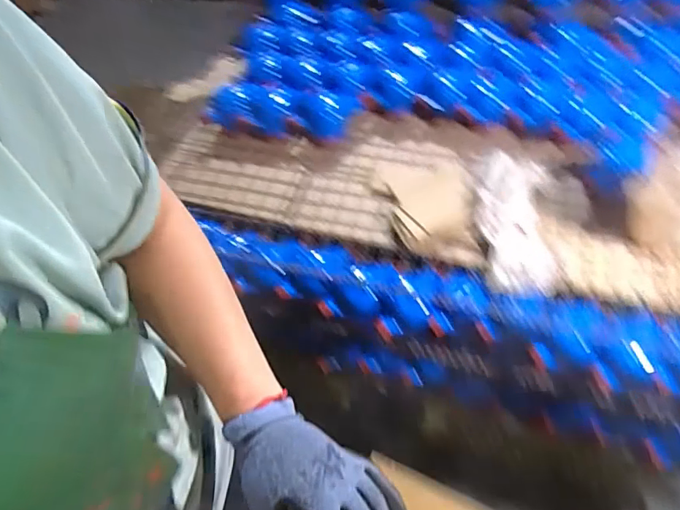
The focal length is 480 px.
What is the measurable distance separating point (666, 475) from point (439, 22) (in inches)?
45.08

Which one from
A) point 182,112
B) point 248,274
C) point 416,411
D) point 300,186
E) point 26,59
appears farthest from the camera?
point 416,411

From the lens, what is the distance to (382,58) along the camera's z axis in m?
1.03

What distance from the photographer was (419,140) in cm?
98.9

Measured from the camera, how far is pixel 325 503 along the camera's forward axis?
347mm

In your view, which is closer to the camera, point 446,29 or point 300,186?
point 300,186

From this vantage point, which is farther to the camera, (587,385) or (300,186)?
(300,186)

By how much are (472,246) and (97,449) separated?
65.3 cm

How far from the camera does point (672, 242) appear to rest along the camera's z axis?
0.76 meters

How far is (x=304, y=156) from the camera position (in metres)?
0.96

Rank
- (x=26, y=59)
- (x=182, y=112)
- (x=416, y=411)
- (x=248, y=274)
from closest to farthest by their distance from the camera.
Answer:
(x=26, y=59) < (x=248, y=274) < (x=182, y=112) < (x=416, y=411)

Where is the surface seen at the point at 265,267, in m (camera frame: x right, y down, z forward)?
(-0.130, 0.022, 0.825)

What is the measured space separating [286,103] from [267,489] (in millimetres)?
772

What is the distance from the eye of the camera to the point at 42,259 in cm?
21.5

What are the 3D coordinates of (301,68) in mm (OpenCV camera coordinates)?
(-84, -406, 1032)

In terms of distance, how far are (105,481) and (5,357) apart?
0.344ft

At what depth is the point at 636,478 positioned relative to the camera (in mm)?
1076

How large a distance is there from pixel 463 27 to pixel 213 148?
0.62 m

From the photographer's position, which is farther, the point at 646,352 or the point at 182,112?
the point at 182,112

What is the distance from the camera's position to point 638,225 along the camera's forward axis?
0.79 m

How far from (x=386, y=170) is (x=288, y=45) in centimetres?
43.3

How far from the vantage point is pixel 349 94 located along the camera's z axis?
100.5 cm

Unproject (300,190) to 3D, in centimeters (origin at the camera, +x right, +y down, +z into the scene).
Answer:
(-7.5, -12.2, 90.5)
